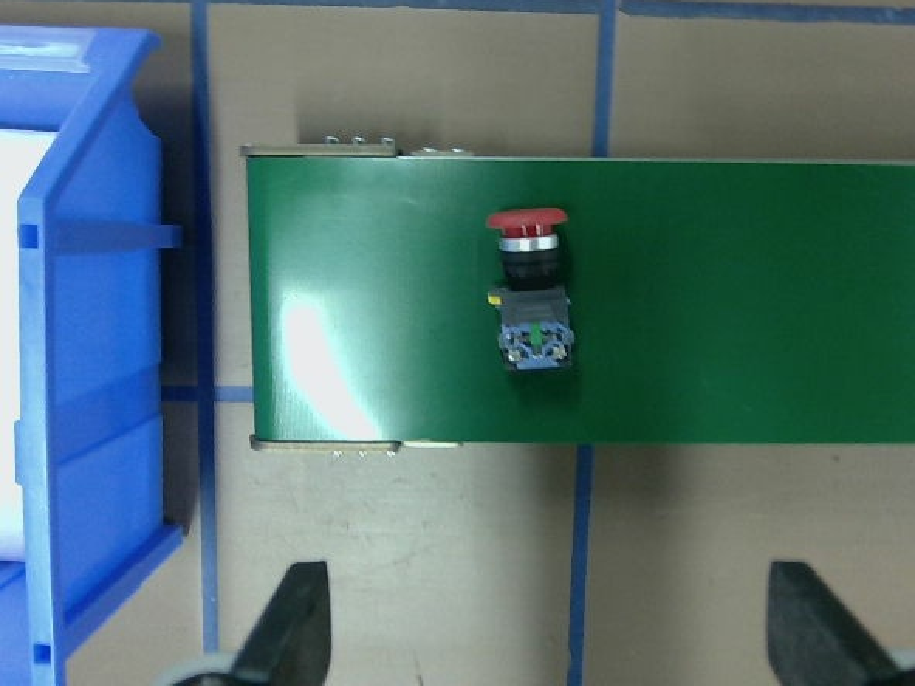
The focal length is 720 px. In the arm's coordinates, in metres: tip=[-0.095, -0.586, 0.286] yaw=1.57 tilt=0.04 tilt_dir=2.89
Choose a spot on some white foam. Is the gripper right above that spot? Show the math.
White foam: at (22, 147)
Spot straight below the gripper: (522, 394)
Gap right in the image ≈ -0.277 m
Gap up in the image ≈ 0.139 m
Image right, in the arm's axes = (cos(yaw), sin(yaw)) = (cos(1.57), sin(1.57)) = (0.001, 1.000)
Image up, in the arm's axes = (-sin(yaw), cos(yaw)) = (-1.000, 0.001)
Move = gap right * image right + gap up * image up = -0.277 * (0.001, 1.000) + 0.139 * (-1.000, 0.001) = (-0.139, -0.277) m
Target = tip + move = (-0.095, -0.586) + (-0.139, -0.277) = (-0.234, -0.863) m
Distance to move = sqrt((-0.139)^2 + (-0.277)^2) = 0.310 m
Lined up (within 0.02 m)? 0.310 >= 0.02, so no
